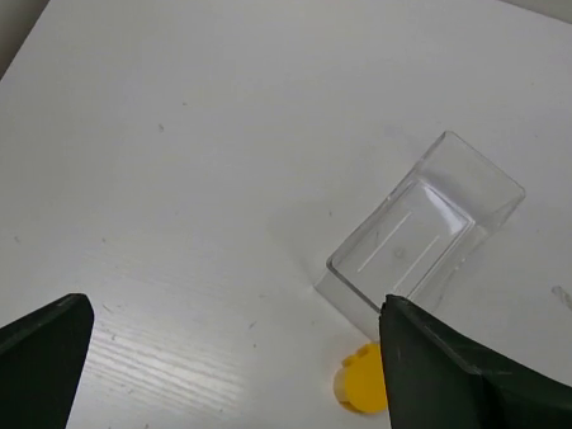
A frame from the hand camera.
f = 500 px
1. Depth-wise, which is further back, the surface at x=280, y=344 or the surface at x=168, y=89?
The surface at x=168, y=89 is the farther one.
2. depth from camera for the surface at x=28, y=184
It's about 40.9 centimeters away.
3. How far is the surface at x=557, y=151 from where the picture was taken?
50.9 centimeters from the camera.
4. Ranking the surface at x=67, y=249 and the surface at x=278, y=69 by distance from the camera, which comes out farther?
The surface at x=278, y=69 is the farther one.
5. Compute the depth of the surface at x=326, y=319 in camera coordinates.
About 40.8 centimeters.
